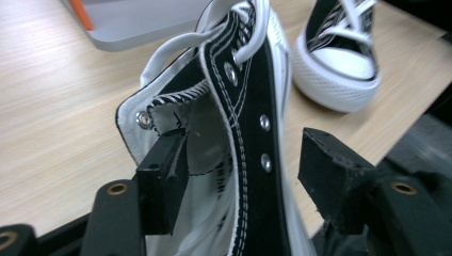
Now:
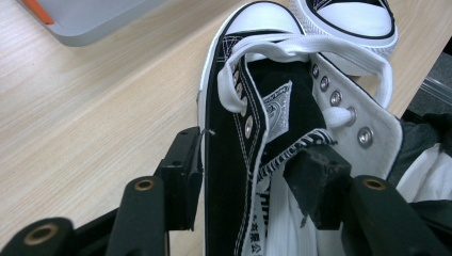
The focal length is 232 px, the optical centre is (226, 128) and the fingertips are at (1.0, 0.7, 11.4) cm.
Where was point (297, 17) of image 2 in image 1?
[294, 54]
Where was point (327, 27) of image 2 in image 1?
[318, 65]
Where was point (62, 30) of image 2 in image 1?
[99, 36]
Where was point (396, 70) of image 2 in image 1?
[380, 119]
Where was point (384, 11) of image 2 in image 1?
[369, 59]
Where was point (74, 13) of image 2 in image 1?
[112, 25]
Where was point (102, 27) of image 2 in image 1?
[133, 39]
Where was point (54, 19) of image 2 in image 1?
[95, 27]
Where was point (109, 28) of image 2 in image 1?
[138, 41]
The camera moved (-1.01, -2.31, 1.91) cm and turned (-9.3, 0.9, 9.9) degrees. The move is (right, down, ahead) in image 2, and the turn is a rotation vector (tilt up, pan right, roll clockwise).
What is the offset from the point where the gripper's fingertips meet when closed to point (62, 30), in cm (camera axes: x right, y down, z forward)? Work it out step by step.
In image 1: (99, 36)
Lens distortion: small
Without the rotation = (99, 36) rotated by (9.3, -0.9, -9.9) degrees = (66, 15)
Shift in y = 15 - 30 = -15 px
Pixels from centre = 15 - 128 = -113 px
Depth = (focal length * move down - pixels from centre * move ahead) / shift = (232 * (-2.31) - (-113) * 1.91) / (-15) = (-535.92 - (-215.83)) / (-15) = -320.09 / (-15) = 21.3 cm
Right of the camera: about -15.2 cm
Down from the camera: about -9.1 cm
Offset = (right, down, depth) - fingertips = (-15.2, -9.1, 21.3) - (1.0, 0.7, 11.4) = (-16.2, -9.8, 9.9) cm
Between the fingers? no
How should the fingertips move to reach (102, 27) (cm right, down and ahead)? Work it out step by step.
In image 1: (133, 39)
Lens distortion: small
Without the rotation = (133, 39) rotated by (9.3, -0.9, -9.9) degrees = (103, 12)
Shift in y = 12 - 27 = -15 px
Pixels from centre = 12 - 128 = -116 px
Depth = (focal length * move down - pixels from centre * move ahead) / shift = (232 * (-2.31) - (-116) * 1.91) / (-15) = (-535.92 - (-221.56)) / (-15) = -314.36 / (-15) = 21.0 cm
Right of the camera = (x - centre x) * depth / focal length = (102 - 226) * 21.0 / 232 = -11.2 cm
Down from the camera = (y - centre y) * depth / focal length = (27 - 128) * 21.0 / 232 = -9.1 cm
Offset = (right, down, depth) - fingertips = (-11.2, -9.1, 21.0) - (1.0, 0.7, 11.4) = (-12.2, -9.8, 9.6) cm
Between the fingers? no
